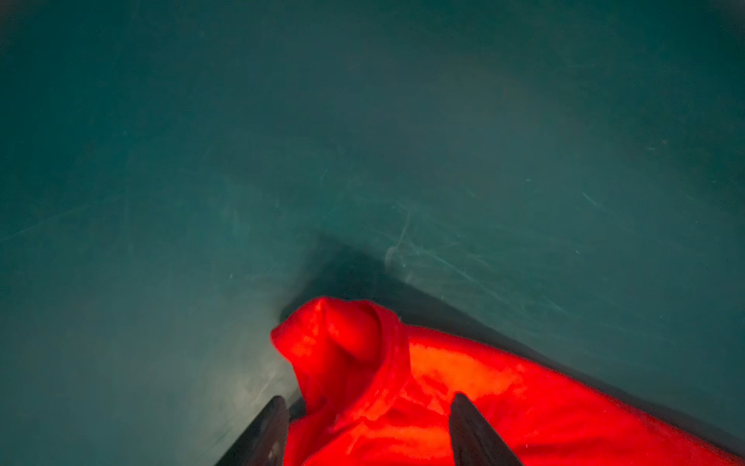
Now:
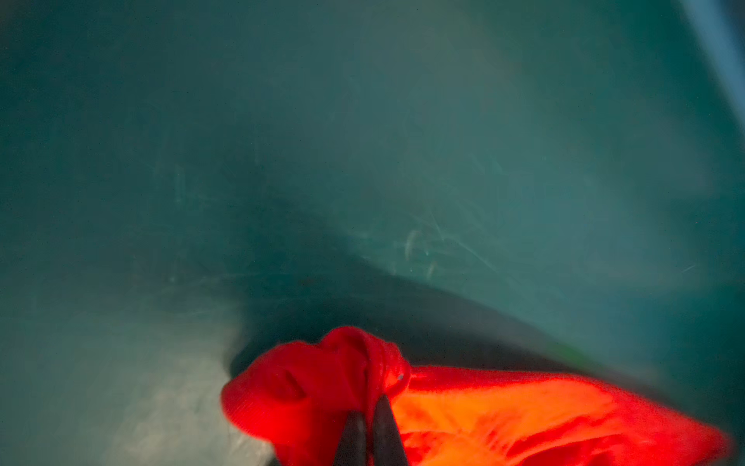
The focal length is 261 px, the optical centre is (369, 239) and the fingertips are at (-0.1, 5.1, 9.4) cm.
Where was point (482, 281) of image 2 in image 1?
[462, 292]
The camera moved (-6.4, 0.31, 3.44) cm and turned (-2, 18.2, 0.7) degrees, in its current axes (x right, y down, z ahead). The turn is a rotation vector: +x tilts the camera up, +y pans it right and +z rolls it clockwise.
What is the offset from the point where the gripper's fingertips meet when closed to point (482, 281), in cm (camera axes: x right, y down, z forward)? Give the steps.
In image 1: (462, 292)
Lens distortion: small
Corrected for the turn = (462, 292) rotated by (2, -18.2, -0.7) degrees = (376, 279)
Parallax in x = 376 - 482 = -106 px
Pixels from centre = 376 - 369 = 7 px
Depth = (focal length * move right - pixels from centre * move ahead) / parallax = (261 * (-6.4) - 7 * 3.44) / (-106) = (-1670.4 - 24.08) / (-106) = -1694.48 / (-106) = 16.0 cm
Right of the camera ~ 6.9 cm
Down from the camera ~ 2.4 cm
Offset = (right, down, depth) - fingertips = (6.9, 2.4, 16.0) - (-0.1, 5.1, 9.4) = (7.0, -2.7, 6.6) cm
Between the fingers? no
